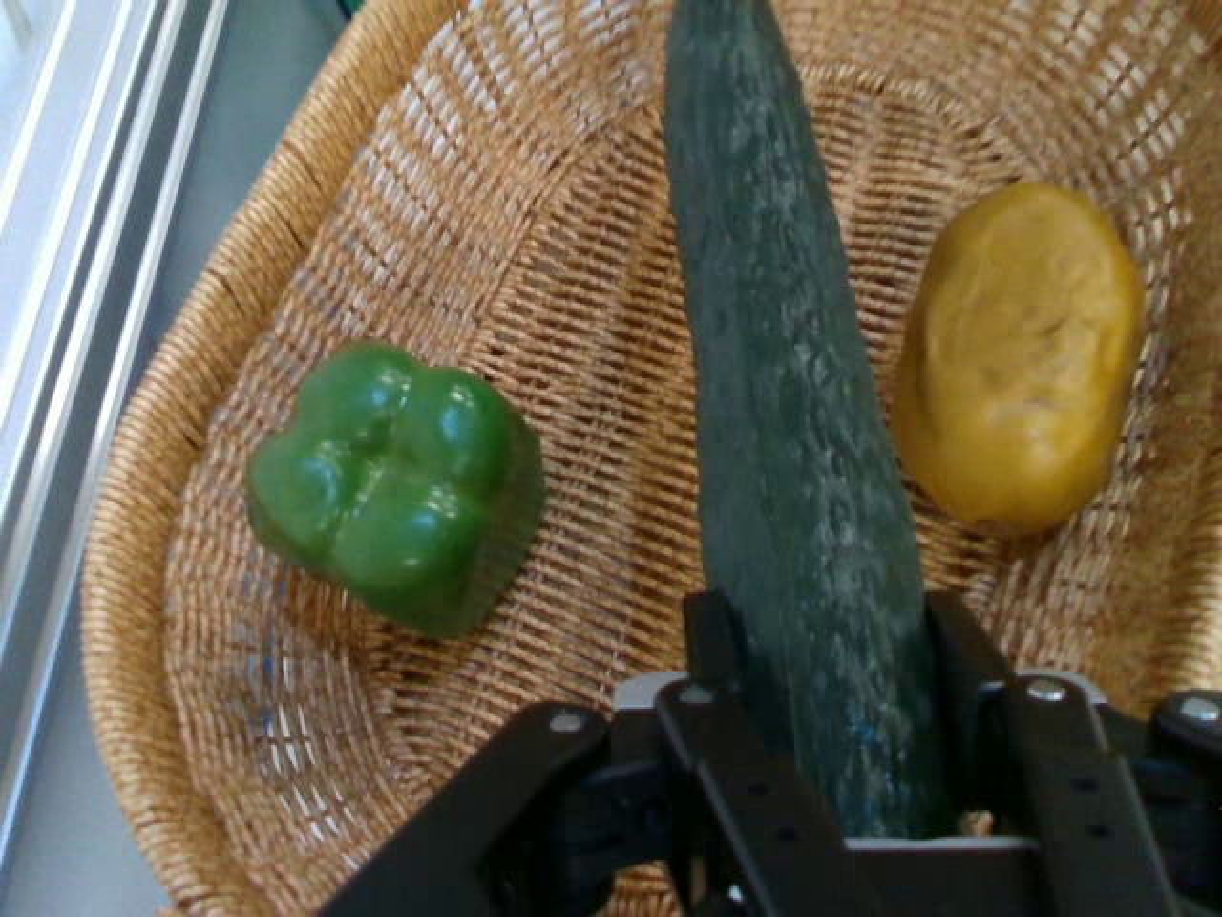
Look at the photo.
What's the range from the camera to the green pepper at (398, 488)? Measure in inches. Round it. Approximately 11 in.
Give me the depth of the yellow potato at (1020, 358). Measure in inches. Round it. Approximately 11 in.
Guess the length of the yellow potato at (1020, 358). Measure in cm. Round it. Approximately 9 cm.
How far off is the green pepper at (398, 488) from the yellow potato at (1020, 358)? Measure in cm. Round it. Approximately 15 cm.
